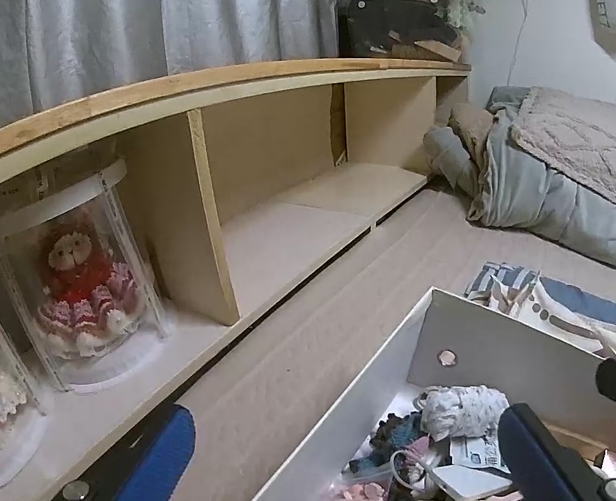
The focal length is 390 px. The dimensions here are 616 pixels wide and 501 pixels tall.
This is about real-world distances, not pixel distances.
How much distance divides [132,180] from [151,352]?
7.89 inches

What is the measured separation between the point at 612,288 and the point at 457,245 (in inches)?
12.07

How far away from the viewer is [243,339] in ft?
1.542

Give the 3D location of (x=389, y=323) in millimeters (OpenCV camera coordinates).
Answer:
(103, 92, 475)

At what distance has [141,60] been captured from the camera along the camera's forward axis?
574 mm

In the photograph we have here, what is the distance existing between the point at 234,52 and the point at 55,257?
0.534 metres

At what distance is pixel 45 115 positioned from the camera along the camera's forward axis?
0.722 feet

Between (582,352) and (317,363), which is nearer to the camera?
(582,352)

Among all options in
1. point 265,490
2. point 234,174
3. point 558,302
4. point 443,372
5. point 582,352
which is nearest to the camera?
point 265,490

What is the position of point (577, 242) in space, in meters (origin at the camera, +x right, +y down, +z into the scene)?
(0.527, -0.031, 0.634)

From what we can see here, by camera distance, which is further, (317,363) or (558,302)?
(558,302)

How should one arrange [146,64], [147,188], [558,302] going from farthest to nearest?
[146,64]
[558,302]
[147,188]

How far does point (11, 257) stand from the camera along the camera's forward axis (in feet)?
1.029

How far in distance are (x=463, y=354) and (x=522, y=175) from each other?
0.507m

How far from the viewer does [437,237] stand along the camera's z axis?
26.93 inches

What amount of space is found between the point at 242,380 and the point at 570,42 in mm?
1202

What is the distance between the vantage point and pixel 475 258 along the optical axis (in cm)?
61.6

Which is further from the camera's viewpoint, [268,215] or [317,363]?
[268,215]

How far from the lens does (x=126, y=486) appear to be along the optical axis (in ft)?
0.229

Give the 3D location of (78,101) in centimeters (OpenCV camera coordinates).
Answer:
(-17.3, -11.6, 23.9)

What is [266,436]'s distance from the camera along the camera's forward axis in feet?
1.104

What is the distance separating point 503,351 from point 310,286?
1.033 ft

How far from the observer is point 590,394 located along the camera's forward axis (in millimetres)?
248
